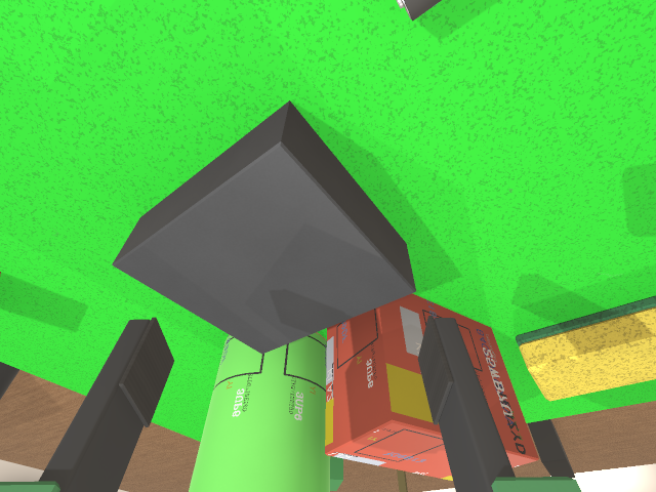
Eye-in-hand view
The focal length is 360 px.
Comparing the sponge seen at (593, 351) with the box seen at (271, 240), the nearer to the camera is the box.
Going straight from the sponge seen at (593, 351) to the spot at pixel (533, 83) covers 16.7 cm.
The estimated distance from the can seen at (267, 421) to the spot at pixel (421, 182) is 14.0 cm.
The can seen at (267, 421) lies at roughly 18.4 cm from the camera.
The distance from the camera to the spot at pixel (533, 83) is 12.8 cm.
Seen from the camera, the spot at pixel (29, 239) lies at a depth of 18.5 cm.
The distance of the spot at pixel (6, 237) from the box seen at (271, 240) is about 15.0 cm.
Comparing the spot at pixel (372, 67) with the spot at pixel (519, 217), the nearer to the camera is the spot at pixel (372, 67).
